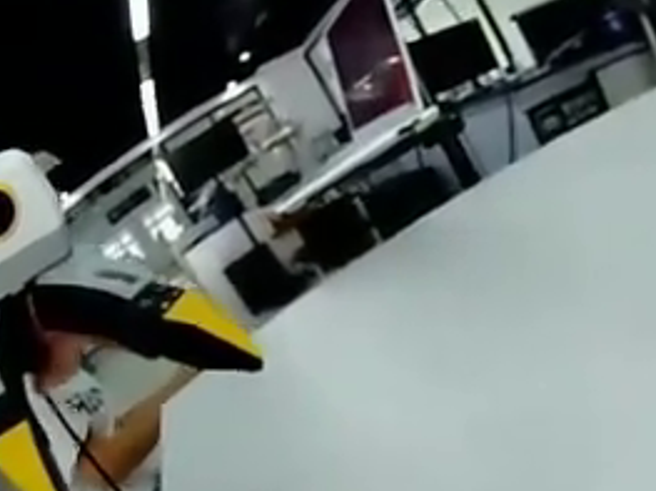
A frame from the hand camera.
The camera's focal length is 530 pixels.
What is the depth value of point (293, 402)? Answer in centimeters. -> 37.7
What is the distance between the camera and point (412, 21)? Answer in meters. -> 4.199
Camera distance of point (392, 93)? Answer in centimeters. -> 76.0
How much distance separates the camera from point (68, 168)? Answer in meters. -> 4.577
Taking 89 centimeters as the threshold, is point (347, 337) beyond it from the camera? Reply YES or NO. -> NO
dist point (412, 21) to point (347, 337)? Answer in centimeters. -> 431.9
